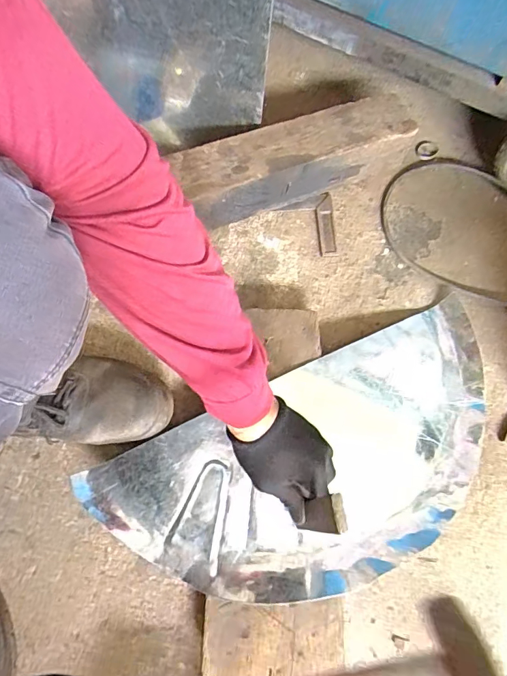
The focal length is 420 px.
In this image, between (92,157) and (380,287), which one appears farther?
(380,287)

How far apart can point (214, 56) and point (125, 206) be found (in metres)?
0.452

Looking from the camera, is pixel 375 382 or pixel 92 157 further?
pixel 375 382

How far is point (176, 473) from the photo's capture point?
53.2 cm

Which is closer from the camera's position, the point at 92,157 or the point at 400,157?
the point at 92,157

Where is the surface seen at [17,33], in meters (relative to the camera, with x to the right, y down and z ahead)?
(-0.106, -0.137, 0.187)

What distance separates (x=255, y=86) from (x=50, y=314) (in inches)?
21.57

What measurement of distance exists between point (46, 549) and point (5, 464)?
128 mm

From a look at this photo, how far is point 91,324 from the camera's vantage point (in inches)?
24.95

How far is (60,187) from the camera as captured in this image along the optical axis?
0.230m

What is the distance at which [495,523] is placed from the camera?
21.30 inches

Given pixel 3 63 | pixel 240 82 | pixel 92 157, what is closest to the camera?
pixel 3 63

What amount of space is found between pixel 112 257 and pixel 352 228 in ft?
1.557

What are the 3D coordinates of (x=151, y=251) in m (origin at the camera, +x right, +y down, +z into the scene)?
(-0.069, -0.059, 0.285)

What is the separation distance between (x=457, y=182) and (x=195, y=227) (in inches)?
22.19

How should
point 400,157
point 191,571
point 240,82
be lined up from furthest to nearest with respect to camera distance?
point 400,157
point 240,82
point 191,571

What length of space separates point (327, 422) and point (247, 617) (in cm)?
24.5

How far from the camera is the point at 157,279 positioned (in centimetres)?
29.7

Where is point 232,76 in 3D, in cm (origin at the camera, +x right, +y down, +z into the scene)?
(-3.0, -37.4, 59.7)

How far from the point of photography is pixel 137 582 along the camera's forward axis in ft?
1.741

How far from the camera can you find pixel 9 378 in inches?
7.05

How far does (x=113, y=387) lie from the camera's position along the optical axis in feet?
1.760

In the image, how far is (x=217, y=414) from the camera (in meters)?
0.414
